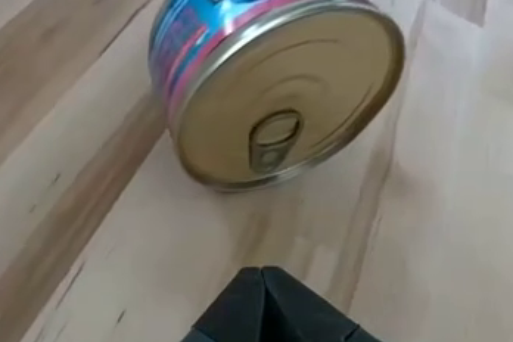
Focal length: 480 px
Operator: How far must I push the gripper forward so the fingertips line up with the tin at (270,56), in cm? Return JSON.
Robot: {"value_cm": 4.7}
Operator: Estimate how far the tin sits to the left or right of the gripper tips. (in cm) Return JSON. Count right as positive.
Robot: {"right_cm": 0.4}
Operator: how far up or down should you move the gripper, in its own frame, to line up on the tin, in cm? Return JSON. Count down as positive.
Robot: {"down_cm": -4.9}
